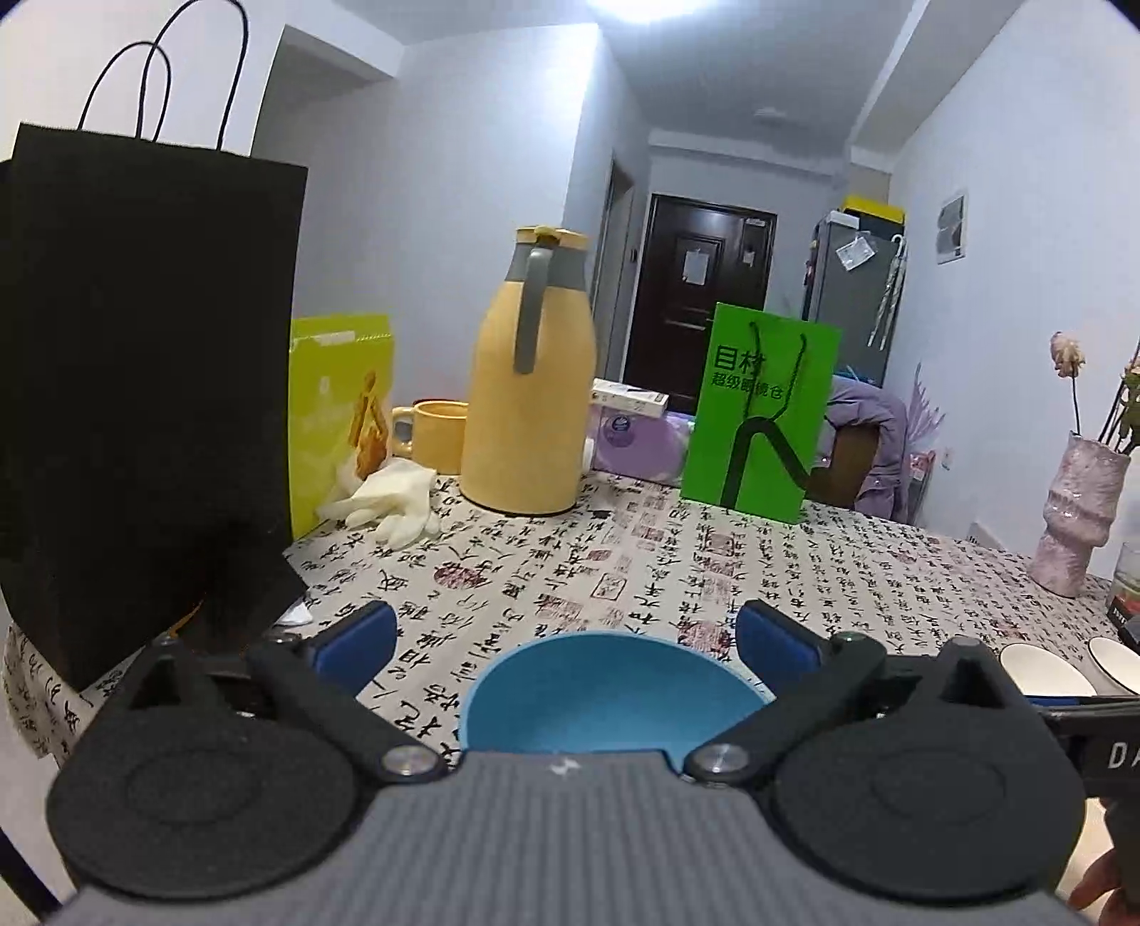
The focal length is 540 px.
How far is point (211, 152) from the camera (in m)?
0.245
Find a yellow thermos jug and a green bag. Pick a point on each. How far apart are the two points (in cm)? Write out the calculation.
Yellow thermos jug: pixel (528, 385), depth ≈ 55.7 cm
Green bag: pixel (759, 414), depth ≈ 69.0 cm
Difference across the image ≈ 30.3 cm
Depth difference = 69.0 - 55.7 = 13.3 cm
Distance = √(difference across the image² + depth difference²) = √(30.3² + 13.3²) = 33.1 cm
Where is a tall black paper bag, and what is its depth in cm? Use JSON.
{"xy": [143, 399], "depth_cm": 25.0}
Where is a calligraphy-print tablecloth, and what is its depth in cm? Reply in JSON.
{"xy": [642, 563], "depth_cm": 53.4}
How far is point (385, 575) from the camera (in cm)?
43.5
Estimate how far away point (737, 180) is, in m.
4.336
